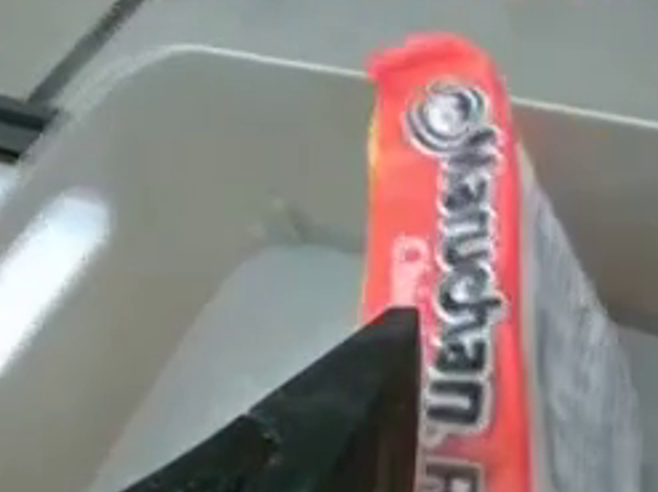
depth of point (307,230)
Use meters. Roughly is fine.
0.28 m.

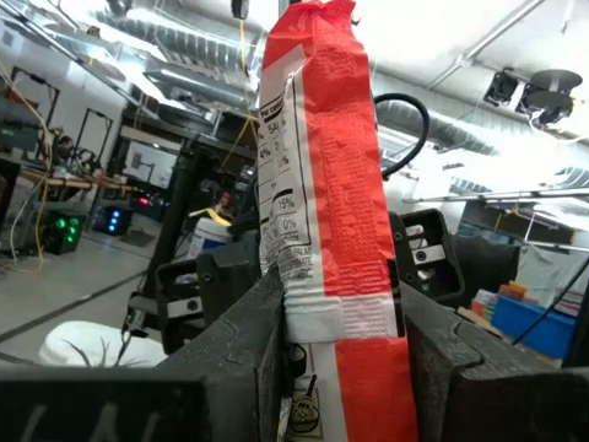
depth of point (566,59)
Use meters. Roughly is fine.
3.03 m.

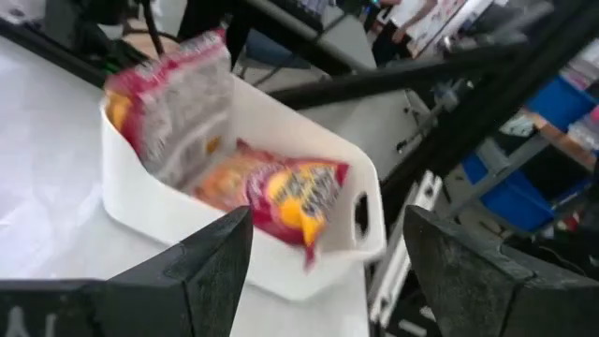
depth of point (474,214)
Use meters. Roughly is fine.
2.64 m.

